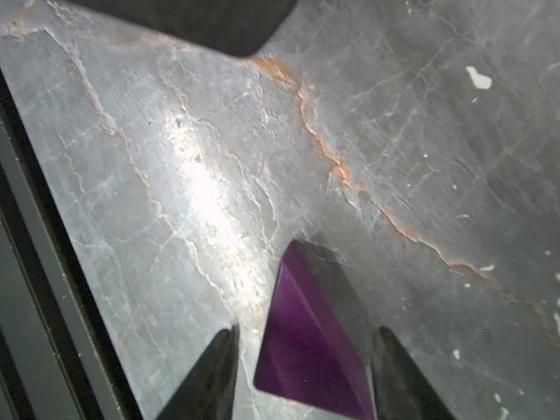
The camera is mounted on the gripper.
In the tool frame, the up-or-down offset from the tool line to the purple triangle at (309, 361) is one centimetre down.
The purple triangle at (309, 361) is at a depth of ten centimetres.
